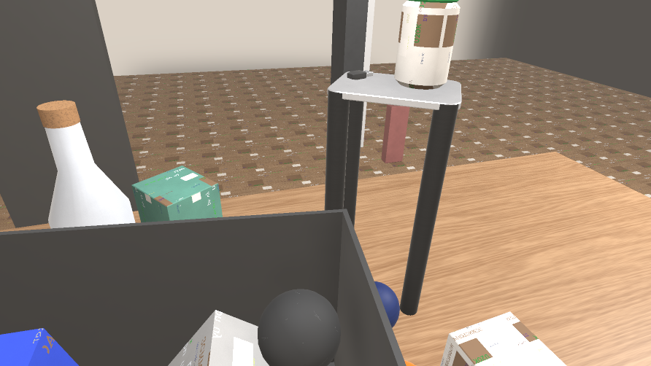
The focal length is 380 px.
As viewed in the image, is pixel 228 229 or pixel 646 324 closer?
pixel 228 229

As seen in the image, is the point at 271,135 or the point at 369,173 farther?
the point at 271,135

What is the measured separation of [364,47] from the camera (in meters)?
2.21

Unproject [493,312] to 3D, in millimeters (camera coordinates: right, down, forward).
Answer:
(238, 183, 536)

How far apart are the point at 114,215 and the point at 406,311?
1.260ft

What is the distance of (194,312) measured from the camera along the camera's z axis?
384 millimetres

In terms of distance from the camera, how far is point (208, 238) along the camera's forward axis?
1.127ft

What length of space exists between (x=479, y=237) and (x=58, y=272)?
62.6 cm

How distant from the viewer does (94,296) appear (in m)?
0.35

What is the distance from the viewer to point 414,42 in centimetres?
40.3

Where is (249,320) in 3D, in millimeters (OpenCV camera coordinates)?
(-80, 146, 402)

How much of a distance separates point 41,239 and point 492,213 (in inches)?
28.46

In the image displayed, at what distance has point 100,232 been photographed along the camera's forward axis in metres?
0.32

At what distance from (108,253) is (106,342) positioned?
0.12m

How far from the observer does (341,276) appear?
0.38 m

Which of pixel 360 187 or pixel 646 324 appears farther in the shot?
pixel 360 187

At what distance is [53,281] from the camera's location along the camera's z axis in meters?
0.34
